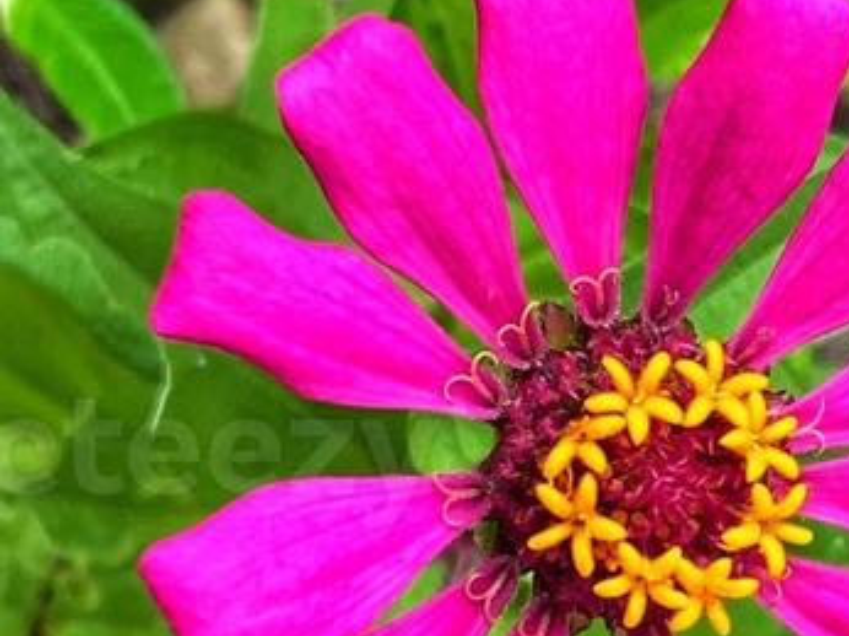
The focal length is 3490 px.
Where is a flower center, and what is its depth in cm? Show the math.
Position in the image: (641, 477)
Endpoints: (526, 345), (749, 597)
Apparent span = sqrt((749 - 526)^2 + (597 - 345)^2) = 337 px
Real span: about 1.9 cm
Distance from the camera = focal length * real span / apparent span = 3490 * 1.9 / 337 = 19.7 cm
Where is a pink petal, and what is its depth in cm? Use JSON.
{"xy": [565, 87], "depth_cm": 19.0}
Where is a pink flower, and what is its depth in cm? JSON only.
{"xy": [629, 445], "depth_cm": 20.0}
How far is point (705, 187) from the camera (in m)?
0.197
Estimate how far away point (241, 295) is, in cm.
18.0
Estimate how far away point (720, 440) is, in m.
0.202
